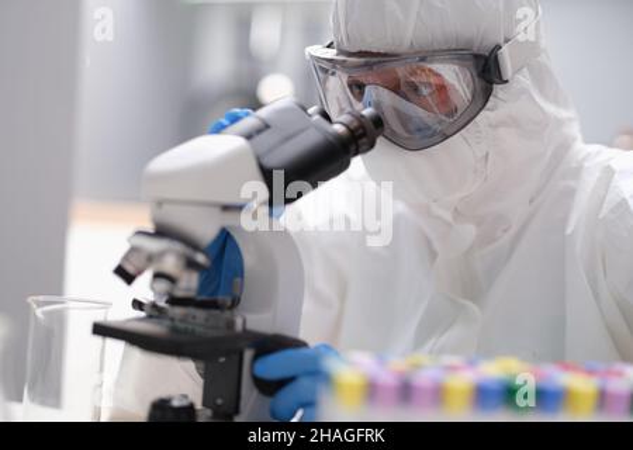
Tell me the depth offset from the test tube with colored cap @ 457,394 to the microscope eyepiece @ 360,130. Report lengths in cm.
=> 19.8 cm
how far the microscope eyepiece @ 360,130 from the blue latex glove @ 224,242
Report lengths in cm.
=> 17.6 cm
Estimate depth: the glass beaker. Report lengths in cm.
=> 87.7 cm
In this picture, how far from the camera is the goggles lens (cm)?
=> 110.7 cm
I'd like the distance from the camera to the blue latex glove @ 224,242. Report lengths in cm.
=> 99.0 cm
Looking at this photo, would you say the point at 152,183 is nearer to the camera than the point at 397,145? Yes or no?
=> yes
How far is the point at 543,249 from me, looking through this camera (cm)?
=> 117.1 cm
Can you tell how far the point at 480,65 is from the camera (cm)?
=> 109.6 cm
